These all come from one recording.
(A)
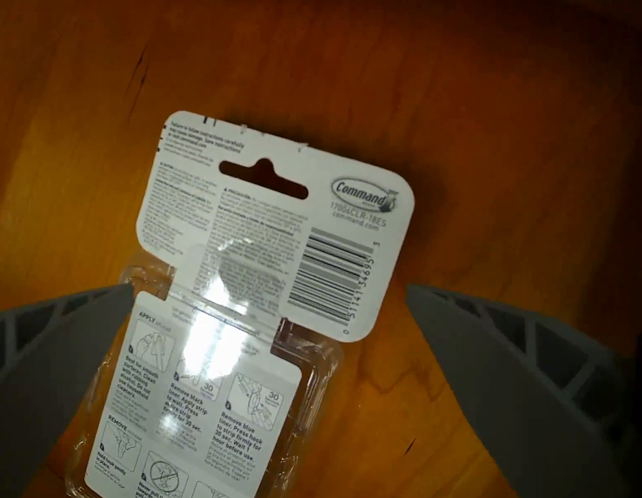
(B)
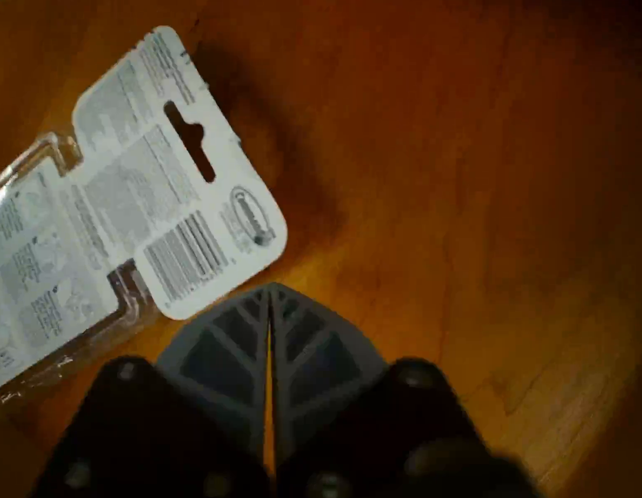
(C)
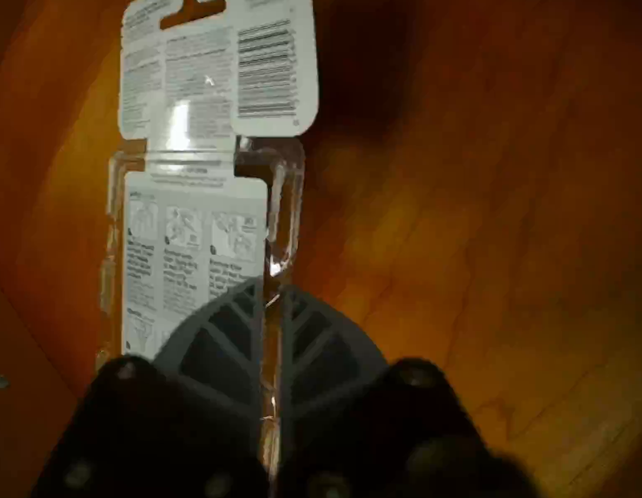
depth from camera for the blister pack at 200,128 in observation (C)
~12 cm
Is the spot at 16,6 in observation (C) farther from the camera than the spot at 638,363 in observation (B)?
yes
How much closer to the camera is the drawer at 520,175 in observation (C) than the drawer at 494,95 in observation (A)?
2 cm
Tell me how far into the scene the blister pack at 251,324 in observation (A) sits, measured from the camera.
~14 cm
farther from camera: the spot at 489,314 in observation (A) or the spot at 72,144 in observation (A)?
the spot at 72,144 in observation (A)
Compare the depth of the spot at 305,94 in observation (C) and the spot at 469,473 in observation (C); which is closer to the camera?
the spot at 469,473 in observation (C)
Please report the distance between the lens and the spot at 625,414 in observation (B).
~14 cm
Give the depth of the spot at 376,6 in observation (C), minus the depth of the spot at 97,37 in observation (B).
-3 cm
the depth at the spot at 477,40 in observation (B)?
~14 cm
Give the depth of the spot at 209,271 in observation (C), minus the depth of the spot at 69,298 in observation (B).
-2 cm
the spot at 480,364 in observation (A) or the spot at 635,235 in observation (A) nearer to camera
the spot at 480,364 in observation (A)
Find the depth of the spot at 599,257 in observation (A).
~14 cm
